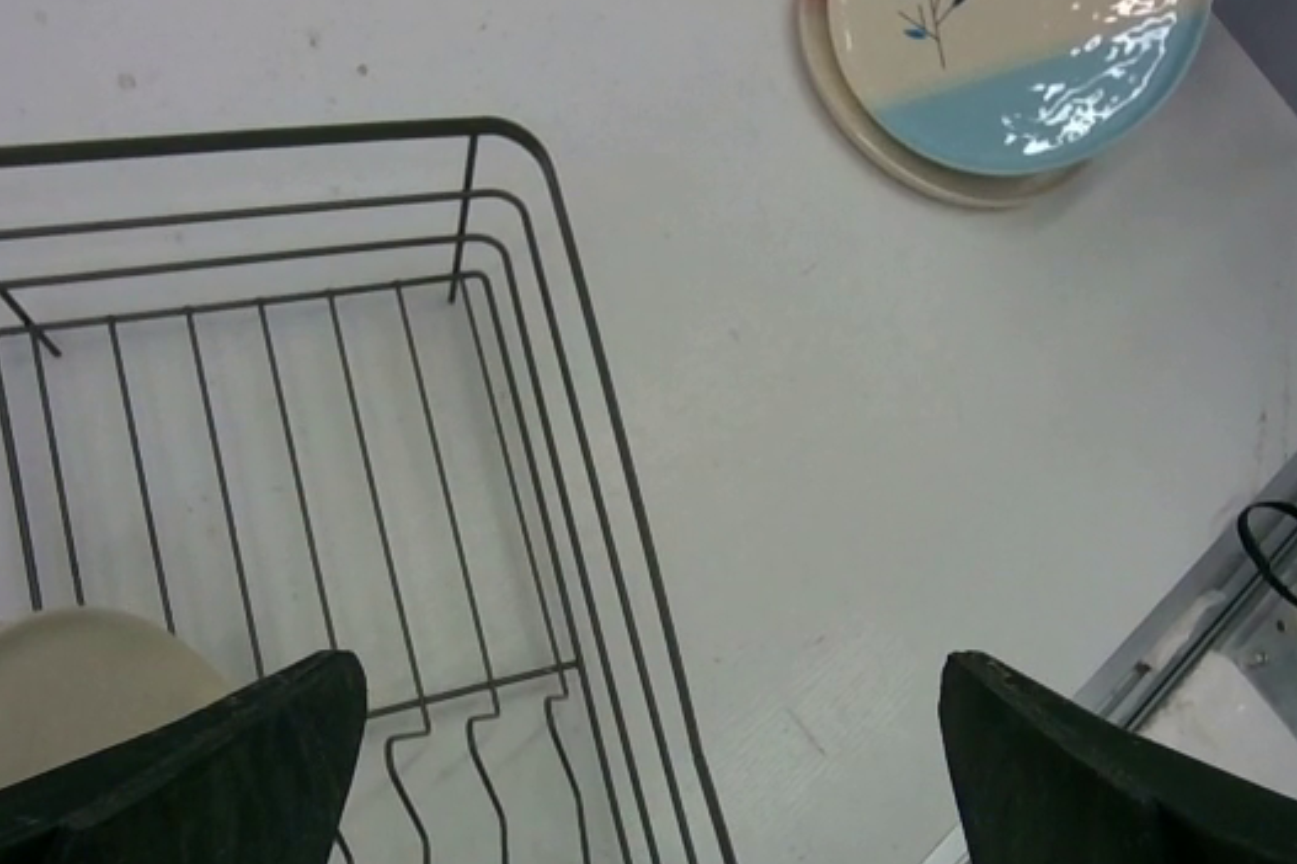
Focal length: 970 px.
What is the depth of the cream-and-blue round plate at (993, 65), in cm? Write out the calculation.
Real span ≈ 19.4 cm
Edges: (842, 67), (1185, 67)
Span in pixels = 1185 − 842 = 343 px
Distance = focal length × real span ÷ span in pixels = 970 × 19.4 ÷ 343 = 54.9 cm
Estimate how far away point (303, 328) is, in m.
0.441
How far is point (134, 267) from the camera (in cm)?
42.7
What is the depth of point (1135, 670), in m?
0.531
